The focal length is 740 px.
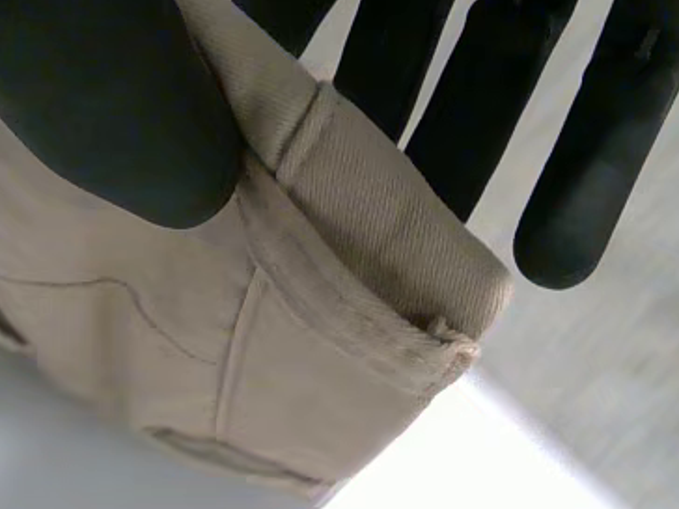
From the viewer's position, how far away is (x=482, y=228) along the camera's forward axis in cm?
62.5

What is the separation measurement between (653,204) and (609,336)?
114 millimetres

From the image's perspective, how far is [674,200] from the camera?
1.892 ft

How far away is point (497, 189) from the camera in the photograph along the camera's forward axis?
2.021 ft

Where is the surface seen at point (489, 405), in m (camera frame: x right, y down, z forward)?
(0.122, 0.123, 0.601)

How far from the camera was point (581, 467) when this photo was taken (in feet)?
2.061

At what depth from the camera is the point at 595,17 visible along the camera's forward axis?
1.868ft

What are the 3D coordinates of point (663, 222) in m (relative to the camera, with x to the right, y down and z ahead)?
(0.255, -0.025, 0.582)

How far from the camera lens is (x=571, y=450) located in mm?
631

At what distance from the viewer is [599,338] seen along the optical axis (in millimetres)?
612

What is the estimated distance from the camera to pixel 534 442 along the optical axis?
0.603m

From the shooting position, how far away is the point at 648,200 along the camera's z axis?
58.3 cm

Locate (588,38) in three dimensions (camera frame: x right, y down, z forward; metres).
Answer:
(0.194, -0.168, 0.574)
